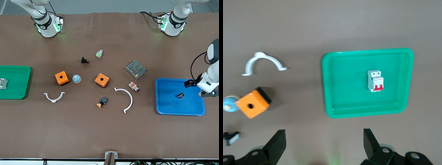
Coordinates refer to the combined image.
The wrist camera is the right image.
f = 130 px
Okay, pixel (269,58) versus the green tray at pixel (332,103): which one's closer to the camera? pixel (269,58)
Checking: how far is pixel (242,7) from the green tray at pixel (332,103)? about 454 millimeters
Kindly provide the distance between pixel (317,46) and pixel (266,116). about 361 millimeters
Depth estimate for pixel (369,61), please. about 503 millimeters
